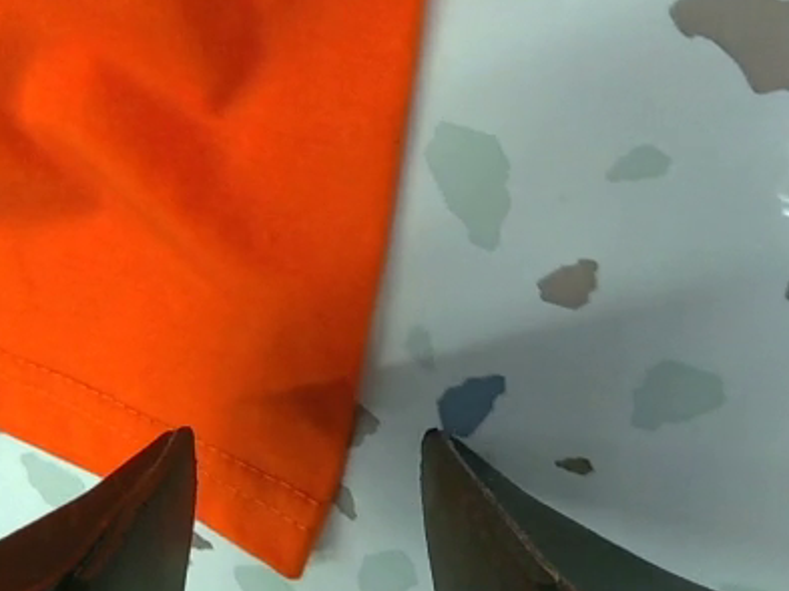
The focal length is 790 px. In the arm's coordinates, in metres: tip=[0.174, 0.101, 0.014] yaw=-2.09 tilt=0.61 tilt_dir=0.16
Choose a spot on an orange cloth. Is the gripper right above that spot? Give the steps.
Orange cloth: at (61, 121)
Going straight down, the gripper lands at: (327, 428)
Offset right in the image ≈ -0.047 m
Offset up in the image ≈ 0.057 m
Image right, in the arm's axes = (cos(yaw), sin(yaw)) = (cos(-2.09), sin(-2.09)) = (-0.496, -0.868)
Image up, in the arm's axes = (-sin(yaw), cos(yaw)) = (0.868, -0.496)
Move = offset right × image right + offset up × image up = -0.047 × (-0.496, -0.868) + 0.057 × (0.868, -0.496) = (0.073, 0.013) m
New position = tip + move = (0.174, 0.101) + (0.073, 0.013) = (0.247, 0.114) m
Length of the move = √(0.073² + 0.013²) = 0.074 m
Lined up (within 0.02 m)? 0.074 ≥ 0.02, so no
